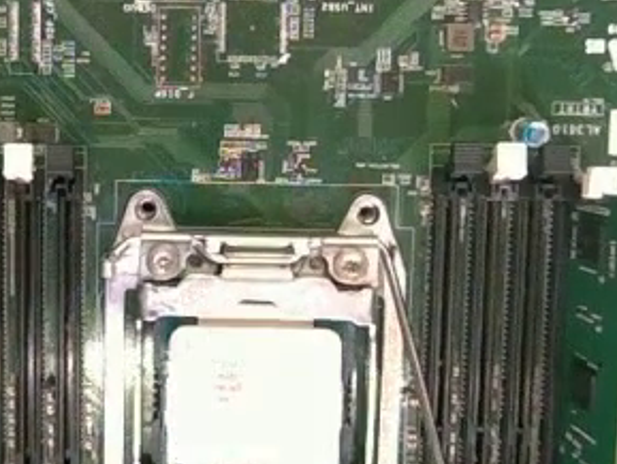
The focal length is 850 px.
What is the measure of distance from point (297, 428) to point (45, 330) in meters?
0.069

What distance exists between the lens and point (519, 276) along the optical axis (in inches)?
8.85

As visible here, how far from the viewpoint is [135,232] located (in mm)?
213

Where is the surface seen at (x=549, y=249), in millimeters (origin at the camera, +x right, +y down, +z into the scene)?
(60, 4, 225)

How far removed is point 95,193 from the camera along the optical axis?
21.2 cm

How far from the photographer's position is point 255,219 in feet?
0.716

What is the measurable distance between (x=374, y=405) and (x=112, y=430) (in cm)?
6.8

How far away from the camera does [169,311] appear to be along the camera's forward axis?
0.211m

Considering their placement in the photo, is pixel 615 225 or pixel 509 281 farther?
pixel 509 281

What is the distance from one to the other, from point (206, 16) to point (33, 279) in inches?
3.16

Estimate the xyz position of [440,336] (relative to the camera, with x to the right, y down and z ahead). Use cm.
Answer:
(3.3, 2.7, 22.6)

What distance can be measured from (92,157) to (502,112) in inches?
4.13

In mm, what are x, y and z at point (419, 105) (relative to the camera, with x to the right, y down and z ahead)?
(27, -32, 220)

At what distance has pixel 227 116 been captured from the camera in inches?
8.42

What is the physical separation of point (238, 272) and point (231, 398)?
0.032m

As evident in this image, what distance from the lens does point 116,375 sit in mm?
217

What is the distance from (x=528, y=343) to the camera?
22.8cm

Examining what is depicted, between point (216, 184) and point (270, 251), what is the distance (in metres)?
0.022

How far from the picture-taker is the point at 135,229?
213 millimetres
